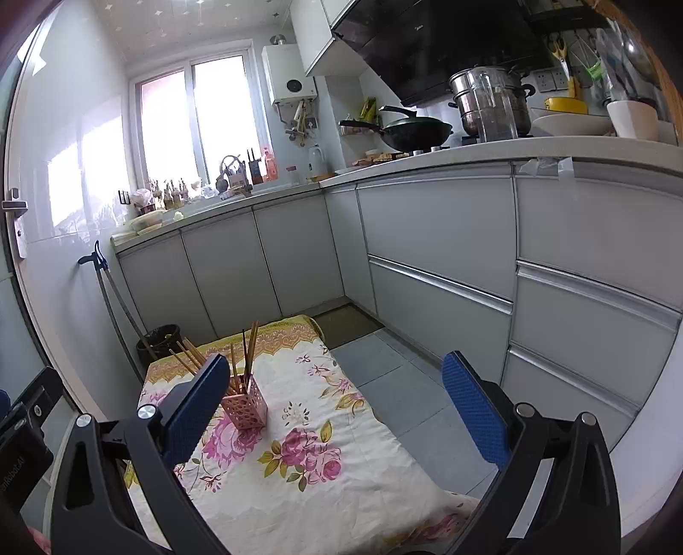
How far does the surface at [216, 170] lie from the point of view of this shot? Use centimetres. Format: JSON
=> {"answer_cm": 173.1}
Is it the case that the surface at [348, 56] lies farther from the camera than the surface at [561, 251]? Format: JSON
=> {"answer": true}
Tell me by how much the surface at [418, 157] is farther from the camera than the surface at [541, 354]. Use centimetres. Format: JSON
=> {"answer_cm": 18.1}
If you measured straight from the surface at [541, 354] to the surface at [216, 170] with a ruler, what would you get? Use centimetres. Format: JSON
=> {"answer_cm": 214.7}
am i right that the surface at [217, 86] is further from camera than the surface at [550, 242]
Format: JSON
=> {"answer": true}
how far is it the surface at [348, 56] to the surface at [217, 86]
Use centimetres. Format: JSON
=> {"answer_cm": 112.4}
